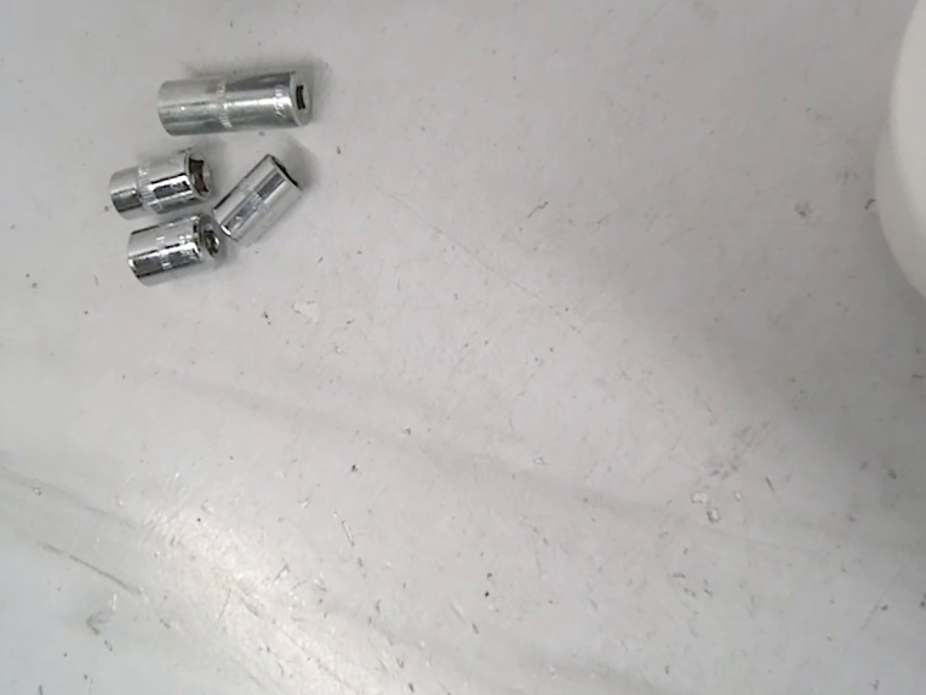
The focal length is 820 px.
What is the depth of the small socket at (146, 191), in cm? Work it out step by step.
Physical span ≈ 3.3 cm
Edges: (110, 202), (208, 173)
Span in pixels = √((208 - 110)² + (202 - 173)²) = 102 px
Depth = focal length × physical span / span in pixels = 820 × 3.3 / 102 = 26.5 cm
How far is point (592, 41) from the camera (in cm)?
23.9
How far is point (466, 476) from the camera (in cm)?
23.5
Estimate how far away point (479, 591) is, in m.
0.230
